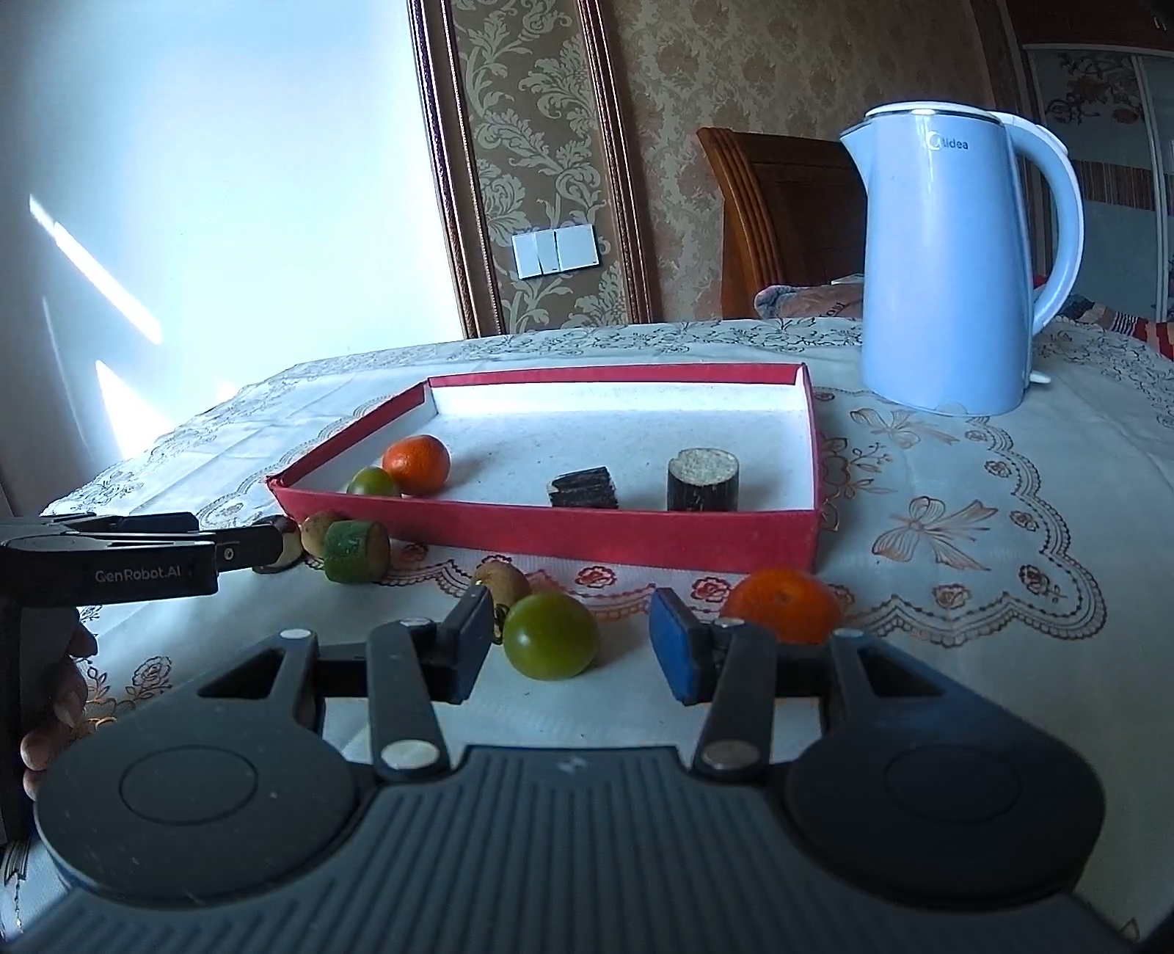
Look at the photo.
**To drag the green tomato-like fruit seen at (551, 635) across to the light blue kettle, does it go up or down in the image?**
Up.

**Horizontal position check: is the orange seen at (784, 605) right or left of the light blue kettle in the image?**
Left.

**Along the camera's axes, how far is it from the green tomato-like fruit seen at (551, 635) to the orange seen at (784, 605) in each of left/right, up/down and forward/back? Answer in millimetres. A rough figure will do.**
Right 77 mm / up 12 mm / back 15 mm.

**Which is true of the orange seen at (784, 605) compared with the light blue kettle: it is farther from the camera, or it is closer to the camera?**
Closer.

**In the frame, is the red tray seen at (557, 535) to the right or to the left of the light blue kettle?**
Left.

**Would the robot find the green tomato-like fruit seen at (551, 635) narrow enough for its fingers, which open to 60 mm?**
Yes.

